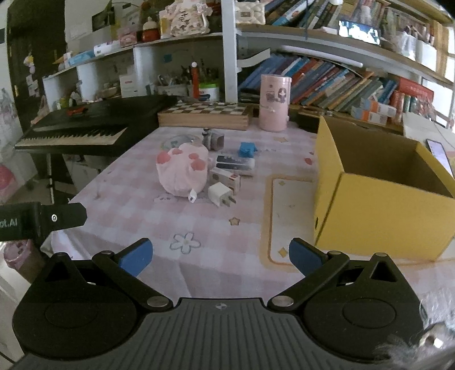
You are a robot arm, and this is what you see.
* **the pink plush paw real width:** 0.082 m
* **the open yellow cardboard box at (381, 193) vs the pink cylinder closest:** The open yellow cardboard box
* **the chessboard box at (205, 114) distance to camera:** 0.594 m
